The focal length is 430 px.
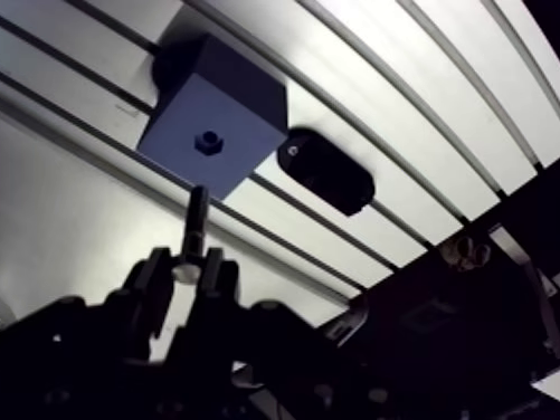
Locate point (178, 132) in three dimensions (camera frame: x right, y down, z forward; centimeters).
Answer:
(-6.6, -5.1, 27.1)

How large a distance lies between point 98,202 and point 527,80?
16.11 inches

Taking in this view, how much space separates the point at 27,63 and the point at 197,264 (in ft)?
0.865

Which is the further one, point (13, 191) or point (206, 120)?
point (13, 191)

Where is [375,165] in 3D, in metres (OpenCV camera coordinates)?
(0.085, -0.040, 0.378)

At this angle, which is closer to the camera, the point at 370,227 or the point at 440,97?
the point at 440,97

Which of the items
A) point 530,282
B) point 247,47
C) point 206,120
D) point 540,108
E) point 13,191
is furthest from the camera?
point 530,282

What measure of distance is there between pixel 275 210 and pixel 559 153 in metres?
0.295

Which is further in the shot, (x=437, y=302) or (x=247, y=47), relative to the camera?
(x=437, y=302)

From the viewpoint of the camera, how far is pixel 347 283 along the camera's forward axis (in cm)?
49.7

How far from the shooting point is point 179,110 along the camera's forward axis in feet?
0.850

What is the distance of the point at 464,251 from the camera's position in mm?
1756

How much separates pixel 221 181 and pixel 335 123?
0.369 feet

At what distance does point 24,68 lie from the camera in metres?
0.301

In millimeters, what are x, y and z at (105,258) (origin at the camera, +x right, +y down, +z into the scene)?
(-196, 54, 452)

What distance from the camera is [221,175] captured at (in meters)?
0.296

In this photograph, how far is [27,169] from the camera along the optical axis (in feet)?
1.182

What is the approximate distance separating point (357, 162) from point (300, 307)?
0.695 ft

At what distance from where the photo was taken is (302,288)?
48.1 cm

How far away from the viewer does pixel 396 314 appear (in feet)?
7.424

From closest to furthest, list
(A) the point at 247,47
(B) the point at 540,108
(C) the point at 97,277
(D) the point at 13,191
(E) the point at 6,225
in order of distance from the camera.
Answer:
(A) the point at 247,47 → (B) the point at 540,108 → (D) the point at 13,191 → (E) the point at 6,225 → (C) the point at 97,277

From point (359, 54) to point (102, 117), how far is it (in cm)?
21.9

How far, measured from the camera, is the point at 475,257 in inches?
69.98
